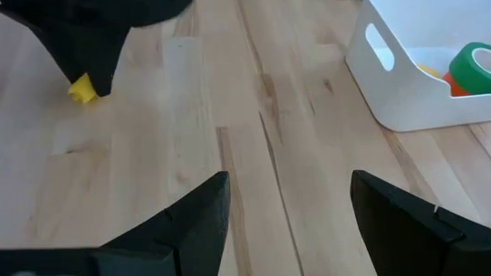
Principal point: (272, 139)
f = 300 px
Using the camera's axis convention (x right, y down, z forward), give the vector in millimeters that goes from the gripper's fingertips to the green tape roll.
(208, -88, 188)
